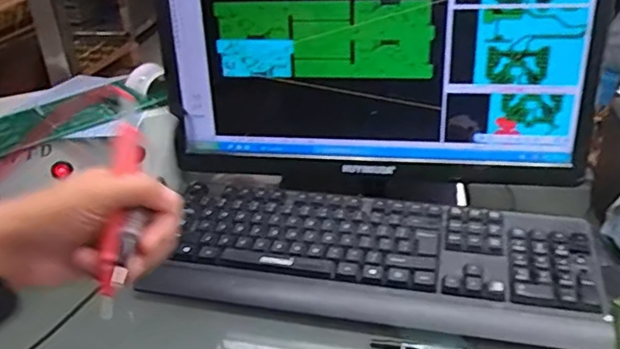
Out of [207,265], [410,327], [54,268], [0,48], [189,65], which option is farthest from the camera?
[0,48]

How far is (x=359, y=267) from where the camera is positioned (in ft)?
1.879

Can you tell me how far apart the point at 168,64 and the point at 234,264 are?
0.246m

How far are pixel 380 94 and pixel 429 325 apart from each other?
0.241 metres

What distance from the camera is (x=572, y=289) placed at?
53.1 cm

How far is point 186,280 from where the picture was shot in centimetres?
58.6

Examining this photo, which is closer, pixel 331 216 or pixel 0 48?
pixel 331 216

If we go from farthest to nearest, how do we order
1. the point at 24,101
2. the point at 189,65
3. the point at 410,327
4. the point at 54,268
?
the point at 24,101
the point at 189,65
the point at 410,327
the point at 54,268

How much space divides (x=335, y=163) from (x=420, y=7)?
185 mm

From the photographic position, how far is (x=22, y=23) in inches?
79.82

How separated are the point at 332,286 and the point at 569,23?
1.086 feet

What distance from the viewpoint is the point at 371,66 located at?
0.617 m

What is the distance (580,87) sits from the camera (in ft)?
1.905

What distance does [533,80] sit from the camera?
588 millimetres

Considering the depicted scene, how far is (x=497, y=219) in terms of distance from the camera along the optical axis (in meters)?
0.614

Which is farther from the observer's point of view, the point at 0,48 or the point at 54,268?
the point at 0,48

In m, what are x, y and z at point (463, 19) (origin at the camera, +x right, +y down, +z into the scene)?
(0.150, -0.151, 0.584)

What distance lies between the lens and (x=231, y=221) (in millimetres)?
644

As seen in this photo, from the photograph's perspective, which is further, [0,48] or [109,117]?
[0,48]

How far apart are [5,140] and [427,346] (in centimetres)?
51.5

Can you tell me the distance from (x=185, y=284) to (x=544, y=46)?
0.418 m

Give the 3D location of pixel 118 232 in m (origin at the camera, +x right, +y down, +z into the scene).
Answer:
(-0.115, 0.034, 0.355)

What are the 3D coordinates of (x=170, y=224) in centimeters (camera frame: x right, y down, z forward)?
(-8.9, 3.1, 37.7)
